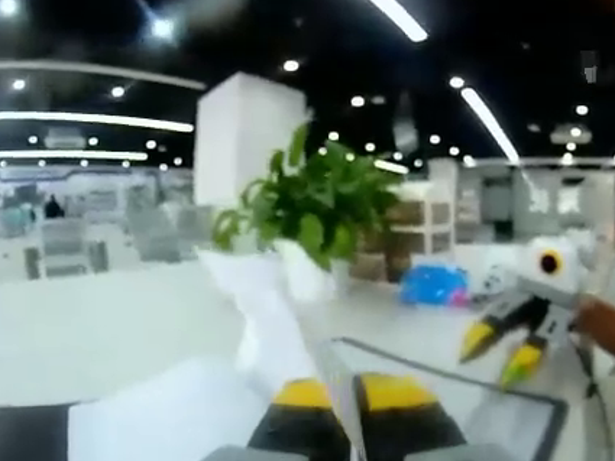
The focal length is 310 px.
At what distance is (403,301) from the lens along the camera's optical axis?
58.6cm

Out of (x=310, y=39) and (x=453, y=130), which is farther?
(x=453, y=130)

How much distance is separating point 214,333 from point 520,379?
16.77 inches

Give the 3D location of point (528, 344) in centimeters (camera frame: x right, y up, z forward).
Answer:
(19.9, -10.8, 21.4)

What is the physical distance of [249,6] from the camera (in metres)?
2.294

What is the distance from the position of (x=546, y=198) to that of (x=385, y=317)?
16.984ft

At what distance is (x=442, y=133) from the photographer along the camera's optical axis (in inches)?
192.52

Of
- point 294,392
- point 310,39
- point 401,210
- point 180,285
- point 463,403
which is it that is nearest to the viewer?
point 294,392

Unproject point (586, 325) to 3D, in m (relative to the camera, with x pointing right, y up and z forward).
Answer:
(0.359, -0.130, 0.263)

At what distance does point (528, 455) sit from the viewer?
0.469 ft

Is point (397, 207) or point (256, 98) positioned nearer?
point (397, 207)

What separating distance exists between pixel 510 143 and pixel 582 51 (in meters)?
2.526

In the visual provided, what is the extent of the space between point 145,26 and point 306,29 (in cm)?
170.8

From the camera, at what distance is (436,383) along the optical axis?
28.7 centimetres

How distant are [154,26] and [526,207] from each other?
5840mm

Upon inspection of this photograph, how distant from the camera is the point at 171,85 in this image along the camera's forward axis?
356.6cm

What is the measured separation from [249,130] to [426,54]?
2157 millimetres

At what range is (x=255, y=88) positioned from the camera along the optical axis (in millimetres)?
3198

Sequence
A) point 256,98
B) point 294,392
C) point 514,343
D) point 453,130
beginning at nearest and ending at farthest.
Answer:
point 294,392, point 514,343, point 256,98, point 453,130

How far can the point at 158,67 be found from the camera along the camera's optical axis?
3.088 m

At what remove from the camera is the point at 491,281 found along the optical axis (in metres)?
0.555

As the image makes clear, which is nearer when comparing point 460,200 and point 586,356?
point 586,356

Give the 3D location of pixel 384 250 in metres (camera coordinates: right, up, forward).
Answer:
(0.186, -0.050, 0.731)
